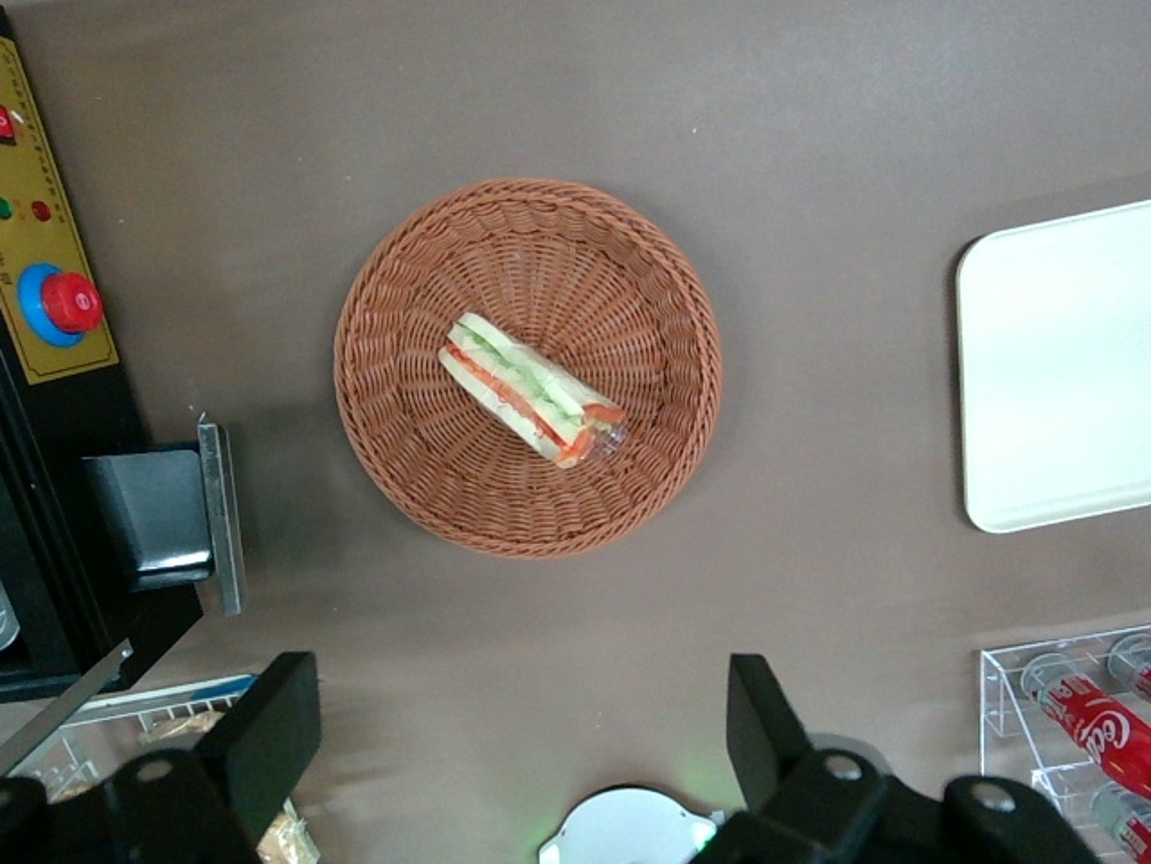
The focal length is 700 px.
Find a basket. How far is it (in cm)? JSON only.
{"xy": [648, 270], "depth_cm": 52.3}
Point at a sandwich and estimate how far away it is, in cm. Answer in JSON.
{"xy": [535, 389], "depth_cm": 48.6}
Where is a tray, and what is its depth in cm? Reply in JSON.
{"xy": [1060, 371], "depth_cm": 58.5}
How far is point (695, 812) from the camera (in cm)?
71.9
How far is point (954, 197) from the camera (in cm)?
54.4
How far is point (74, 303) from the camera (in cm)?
48.2
